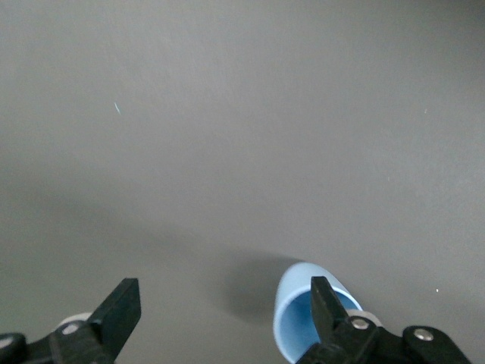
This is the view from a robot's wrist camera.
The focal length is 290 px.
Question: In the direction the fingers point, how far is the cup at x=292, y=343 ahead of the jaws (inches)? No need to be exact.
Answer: 4 inches

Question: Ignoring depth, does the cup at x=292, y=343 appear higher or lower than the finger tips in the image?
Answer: lower

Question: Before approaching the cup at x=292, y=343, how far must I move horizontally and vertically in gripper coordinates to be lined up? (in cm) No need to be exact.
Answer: 5 centimeters right and 9 centimeters down

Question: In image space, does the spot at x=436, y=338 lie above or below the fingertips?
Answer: below

